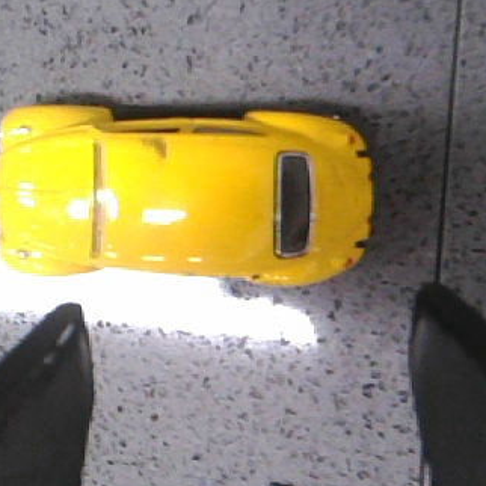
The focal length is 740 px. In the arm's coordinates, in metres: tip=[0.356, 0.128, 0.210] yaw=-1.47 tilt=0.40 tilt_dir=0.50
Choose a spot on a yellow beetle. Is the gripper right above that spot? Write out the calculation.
Yellow beetle: pixel (260, 198)
Where the gripper would land: (309, 274)
Error right in the image ≈ -0.011 m
Error up in the image ≈ 0.020 m
Image right, in the arm's axes = (cos(yaw), sin(yaw)) = (cos(-1.47), sin(-1.47)) = (0.101, -0.995)
Image up, in the arm's axes = (-sin(yaw), cos(yaw)) = (0.995, 0.101)
Move = error right · image right + error up · image up = -0.011 · (0.101, -0.995) + 0.020 · (0.995, 0.101) = (0.019, 0.013) m
Target = tip + move = (0.356, 0.128) + (0.019, 0.013) = (0.375, 0.141) m
Distance to move = √(0.019² + 0.013²) = 0.023 m
Lined up (within 0.02 m)? 0.023 ≥ 0.02, so no
